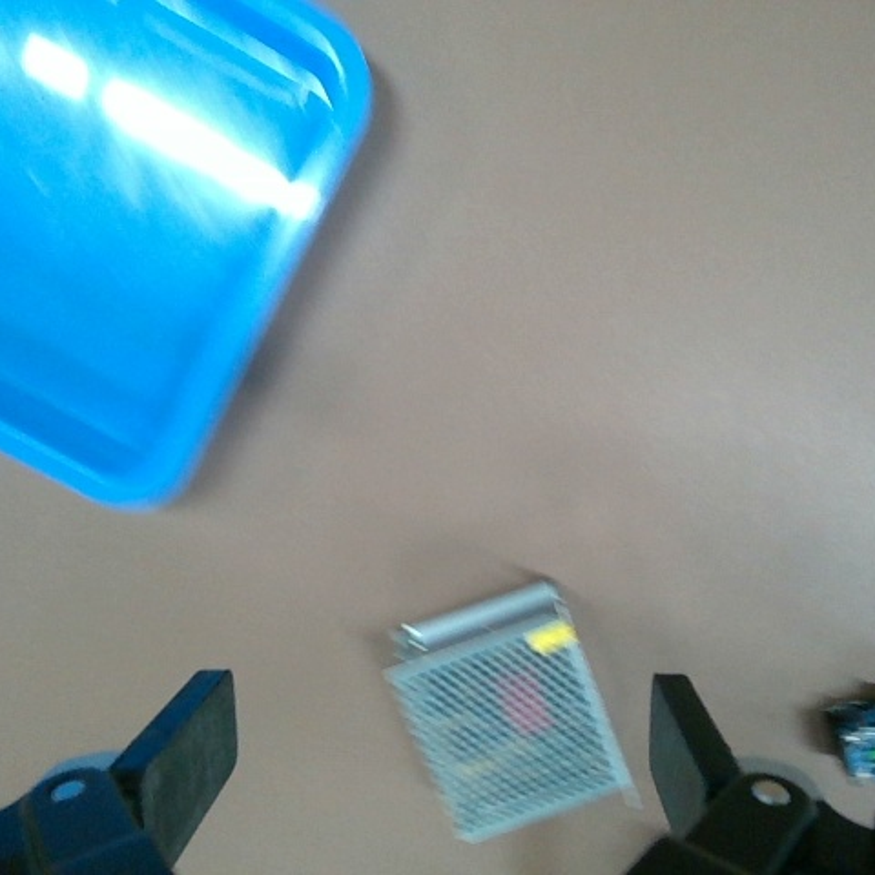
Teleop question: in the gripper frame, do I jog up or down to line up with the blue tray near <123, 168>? up
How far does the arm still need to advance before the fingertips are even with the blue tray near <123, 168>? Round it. 21 cm
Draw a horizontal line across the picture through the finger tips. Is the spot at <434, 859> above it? no
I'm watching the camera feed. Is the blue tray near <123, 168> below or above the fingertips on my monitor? above
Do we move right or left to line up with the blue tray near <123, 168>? left
